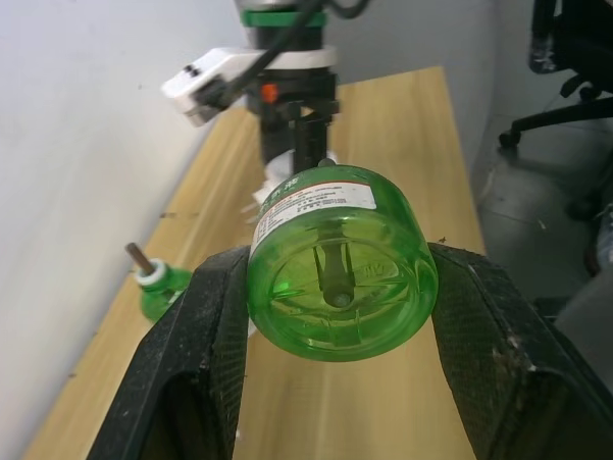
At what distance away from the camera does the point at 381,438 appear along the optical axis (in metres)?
0.20

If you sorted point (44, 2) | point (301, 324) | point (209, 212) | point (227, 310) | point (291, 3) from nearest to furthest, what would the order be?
1. point (227, 310)
2. point (301, 324)
3. point (291, 3)
4. point (44, 2)
5. point (209, 212)

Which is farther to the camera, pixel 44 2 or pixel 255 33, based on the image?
pixel 44 2

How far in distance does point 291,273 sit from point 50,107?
1.054ft

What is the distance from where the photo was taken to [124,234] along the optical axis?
1.242 feet

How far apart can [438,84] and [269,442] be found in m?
0.41

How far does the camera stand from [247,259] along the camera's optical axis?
9.2 cm

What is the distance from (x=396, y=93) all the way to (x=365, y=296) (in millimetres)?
435

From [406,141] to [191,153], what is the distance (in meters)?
0.27

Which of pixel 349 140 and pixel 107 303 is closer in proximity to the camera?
pixel 107 303

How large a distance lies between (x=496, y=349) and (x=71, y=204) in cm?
34.7

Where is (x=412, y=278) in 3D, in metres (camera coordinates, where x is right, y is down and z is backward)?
(0.023, 0.010, -0.087)

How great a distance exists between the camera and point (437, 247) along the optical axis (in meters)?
0.09

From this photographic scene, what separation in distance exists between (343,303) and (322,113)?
7.48 inches

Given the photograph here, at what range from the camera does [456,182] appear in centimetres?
32.4

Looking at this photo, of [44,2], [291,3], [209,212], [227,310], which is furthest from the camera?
[209,212]

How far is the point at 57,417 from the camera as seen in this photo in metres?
0.28

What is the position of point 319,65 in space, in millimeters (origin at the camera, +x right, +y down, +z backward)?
(8, -98, -239)

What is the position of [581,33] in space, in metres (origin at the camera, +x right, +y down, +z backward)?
(0.592, -0.422, -0.851)

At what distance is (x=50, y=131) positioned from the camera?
1.026ft

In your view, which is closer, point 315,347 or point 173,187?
point 315,347

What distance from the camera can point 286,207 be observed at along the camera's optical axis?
0.09 m

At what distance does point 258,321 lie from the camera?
9.5cm
